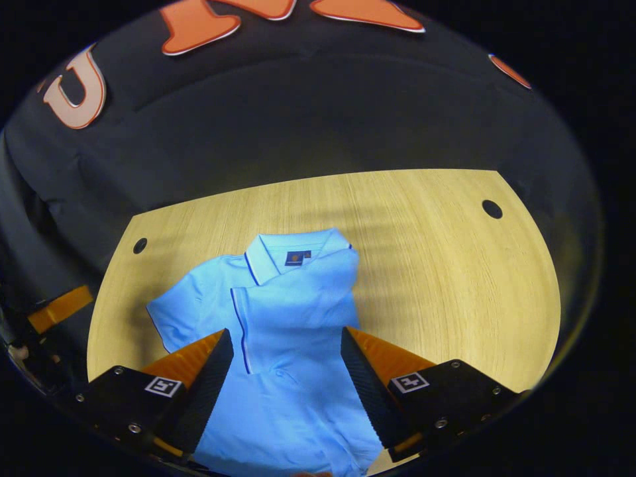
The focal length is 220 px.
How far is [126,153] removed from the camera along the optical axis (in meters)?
0.27

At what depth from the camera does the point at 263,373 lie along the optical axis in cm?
21.9

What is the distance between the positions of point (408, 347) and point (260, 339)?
199mm

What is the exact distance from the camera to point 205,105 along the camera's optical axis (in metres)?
0.23

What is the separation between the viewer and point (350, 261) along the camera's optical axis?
29.8cm

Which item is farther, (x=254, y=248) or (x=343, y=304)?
(x=254, y=248)

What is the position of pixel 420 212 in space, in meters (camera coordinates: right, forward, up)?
(0.192, 0.362, 0.053)

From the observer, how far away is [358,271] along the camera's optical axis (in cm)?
30.8

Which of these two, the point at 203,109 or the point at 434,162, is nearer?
the point at 203,109

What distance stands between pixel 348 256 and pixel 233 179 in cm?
32.0

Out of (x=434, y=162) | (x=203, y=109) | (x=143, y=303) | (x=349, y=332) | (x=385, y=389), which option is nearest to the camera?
(x=385, y=389)

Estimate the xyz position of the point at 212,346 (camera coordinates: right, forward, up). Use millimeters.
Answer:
(-62, 104, -77)

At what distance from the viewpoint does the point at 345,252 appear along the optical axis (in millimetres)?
305

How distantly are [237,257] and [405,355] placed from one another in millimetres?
313

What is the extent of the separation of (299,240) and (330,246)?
5.8 cm

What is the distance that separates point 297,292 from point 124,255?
1.674ft

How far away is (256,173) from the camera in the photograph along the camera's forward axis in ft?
1.40

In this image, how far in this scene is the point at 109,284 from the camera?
345 mm

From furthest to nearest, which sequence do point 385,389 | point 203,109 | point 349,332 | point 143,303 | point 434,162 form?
point 434,162 > point 143,303 > point 203,109 > point 349,332 > point 385,389

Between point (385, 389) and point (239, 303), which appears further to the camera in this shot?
point (239, 303)

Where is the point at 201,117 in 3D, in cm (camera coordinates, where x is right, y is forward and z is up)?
(-17.6, 25.2, 22.6)

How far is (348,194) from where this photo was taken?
417mm

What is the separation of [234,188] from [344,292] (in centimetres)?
37.5
